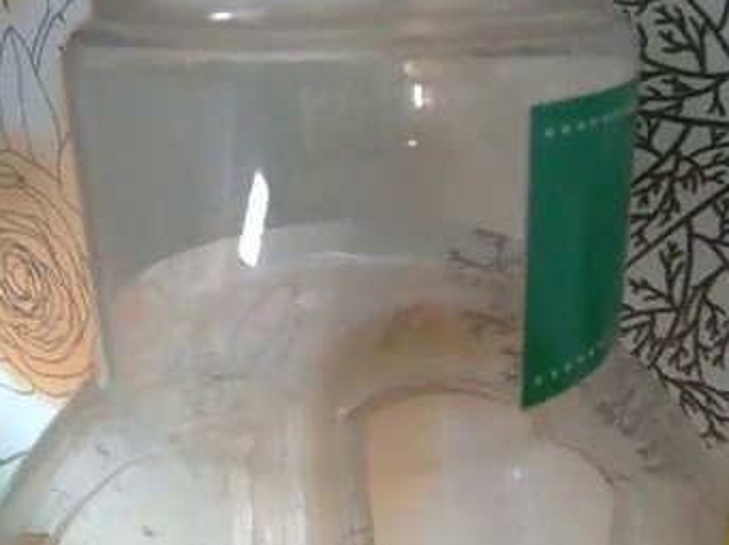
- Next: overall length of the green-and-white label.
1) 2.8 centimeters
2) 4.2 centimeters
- 1
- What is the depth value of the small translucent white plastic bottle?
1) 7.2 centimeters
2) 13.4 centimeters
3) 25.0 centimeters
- 1
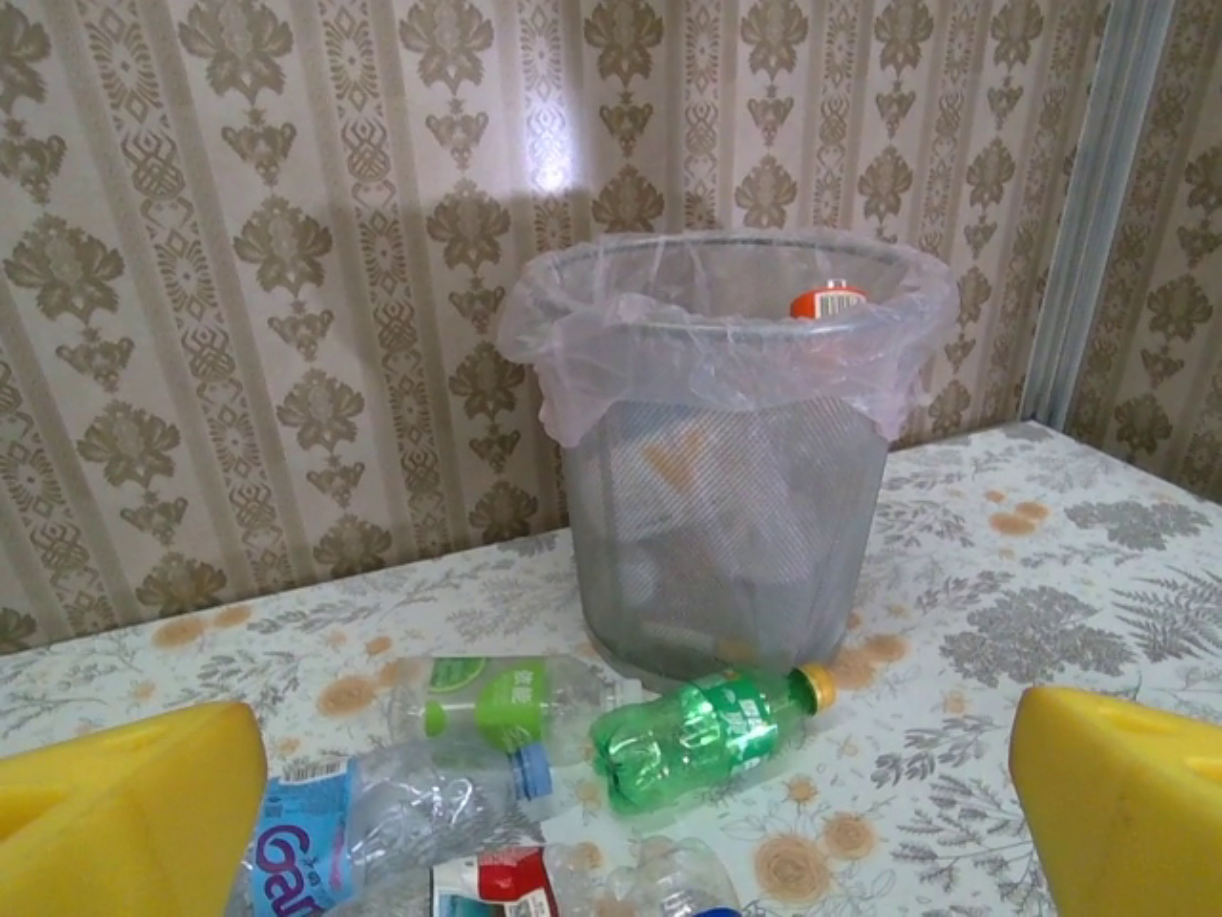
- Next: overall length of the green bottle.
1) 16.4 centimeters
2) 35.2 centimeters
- 1
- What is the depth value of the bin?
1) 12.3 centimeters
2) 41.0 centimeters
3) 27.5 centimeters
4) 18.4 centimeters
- 2
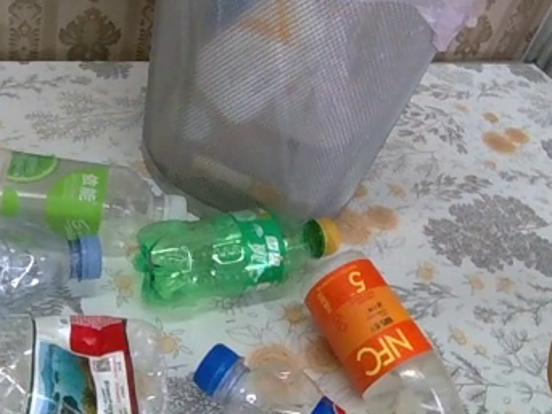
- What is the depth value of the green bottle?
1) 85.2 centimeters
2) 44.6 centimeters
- 2
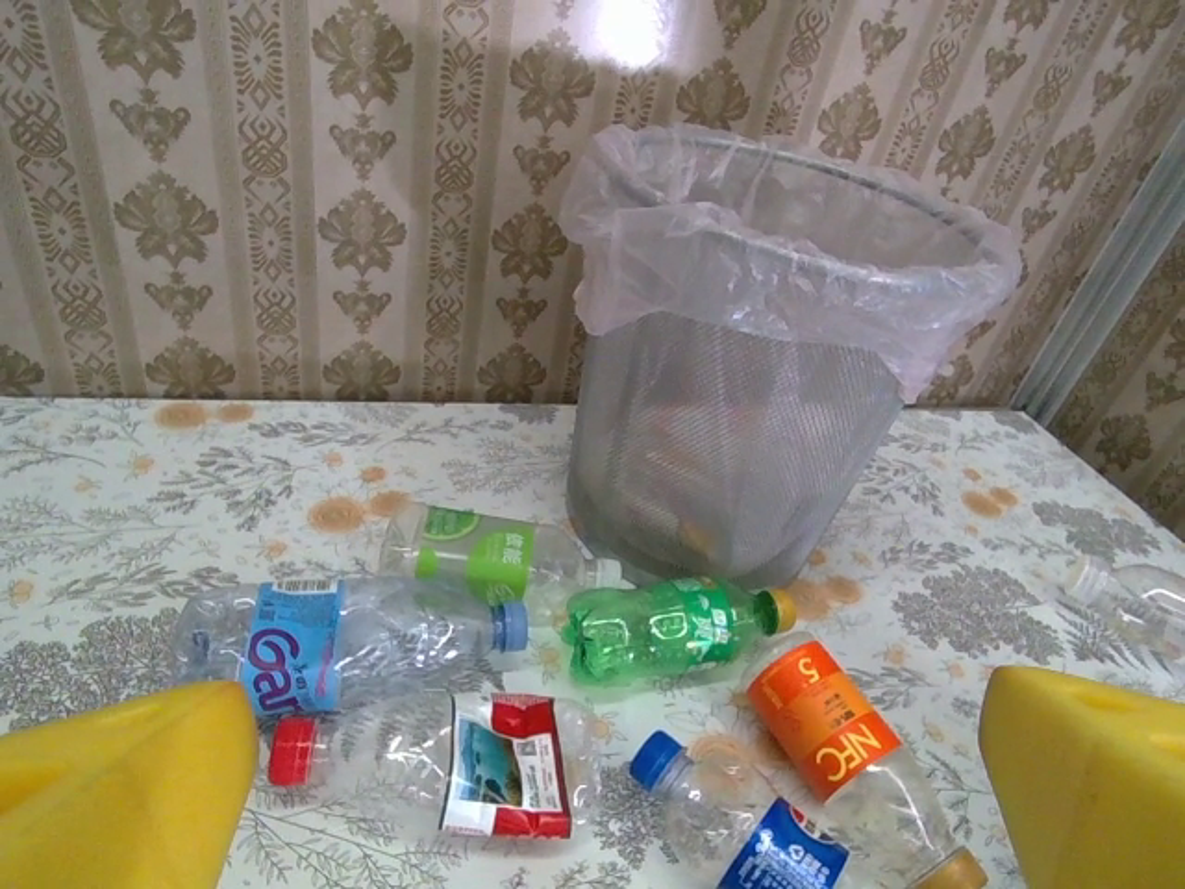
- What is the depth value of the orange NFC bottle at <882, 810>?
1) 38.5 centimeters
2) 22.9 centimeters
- 1
